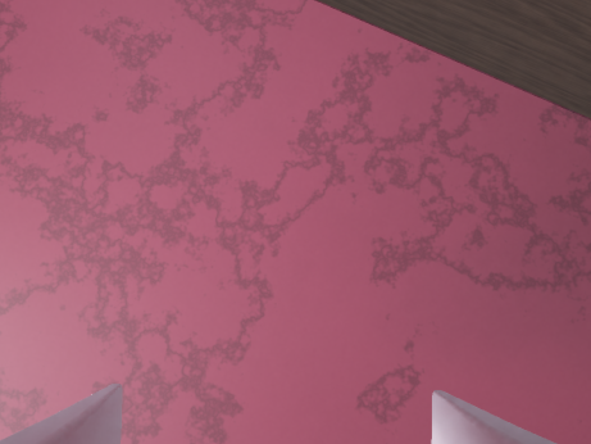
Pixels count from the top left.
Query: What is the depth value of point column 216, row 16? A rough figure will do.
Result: Around 0.23 m
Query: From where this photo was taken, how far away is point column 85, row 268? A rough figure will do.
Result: Around 0.22 m
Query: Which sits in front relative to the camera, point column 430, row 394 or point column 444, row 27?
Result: Point column 430, row 394
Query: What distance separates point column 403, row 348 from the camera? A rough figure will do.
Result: Around 0.22 m
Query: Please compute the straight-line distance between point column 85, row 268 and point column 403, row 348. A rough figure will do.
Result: Around 0.16 m
